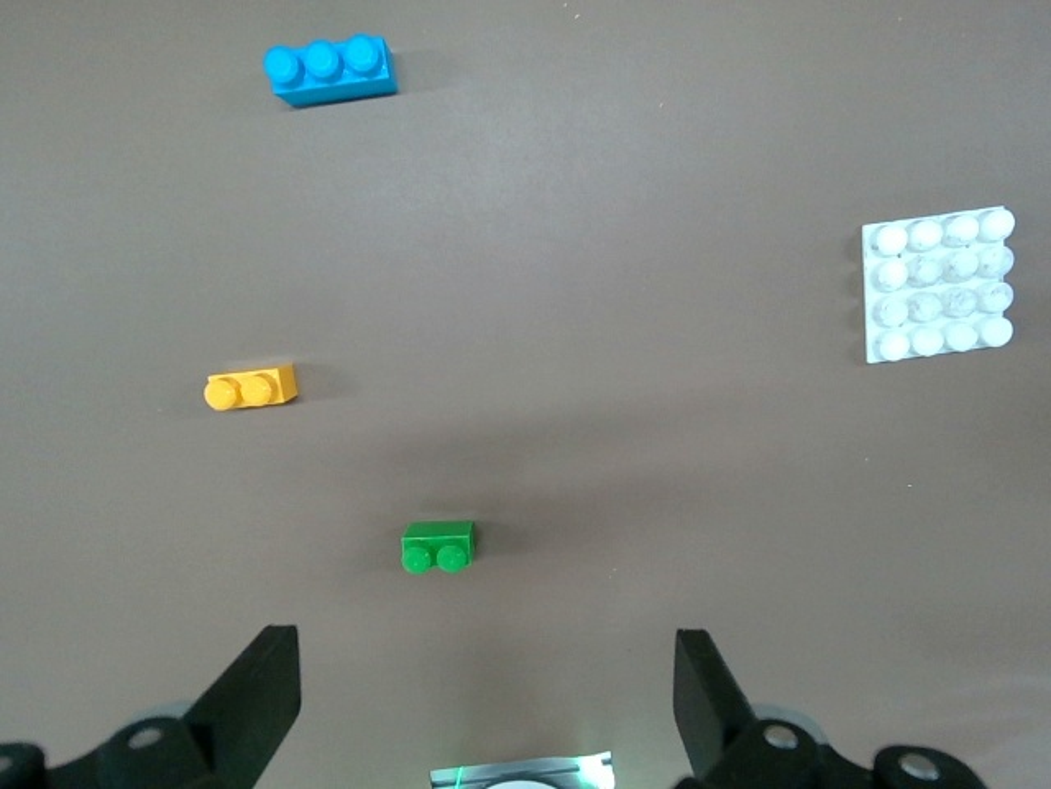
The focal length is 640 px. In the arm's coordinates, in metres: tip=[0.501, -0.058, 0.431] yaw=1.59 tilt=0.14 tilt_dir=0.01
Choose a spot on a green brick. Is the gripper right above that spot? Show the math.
Green brick: at (437, 548)
Going straight down, the gripper lands at: (519, 361)
Error right in the image ~ -0.078 m
Error up in the image ~ -0.162 m
Image right, in the arm's axes = (cos(yaw), sin(yaw)) = (cos(1.59), sin(1.59)) = (-0.019, 1.000)
Image up, in the arm's axes = (-sin(yaw), cos(yaw)) = (-1.000, -0.019)
Move = error right * image right + error up * image up = -0.078 * (-0.019, 1.000) + (-0.162) * (-1.000, -0.019) = (0.163, -0.075) m
New position = tip + move = (0.501, -0.058) + (0.163, -0.075) = (0.664, -0.133) m
Length of the move = sqrt(0.163**2 + (-0.075)**2) = 0.179 m
Lined up (within 0.02 m)? 0.179 >= 0.02, so no
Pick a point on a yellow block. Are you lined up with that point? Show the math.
Yellow block: at (252, 388)
Going straight down, the gripper lands at: (519, 361)
Error right in the image ~ -0.225 m
Error up in the image ~ -0.009 m
Image right, in the arm's axes = (cos(yaw), sin(yaw)) = (cos(1.59), sin(1.59)) = (-0.019, 1.000)
Image up, in the arm's axes = (-sin(yaw), cos(yaw)) = (-1.000, -0.019)
Move = error right * image right + error up * image up = -0.225 * (-0.019, 1.000) + (-0.009) * (-1.000, -0.019) = (0.013, -0.225) m
New position = tip + move = (0.501, -0.058) + (0.013, -0.225) = (0.514, -0.283) m
Length of the move = sqrt(0.013**2 + (-0.225)**2) = 0.225 m
Lined up (within 0.02 m)? 0.225 >= 0.02, so no
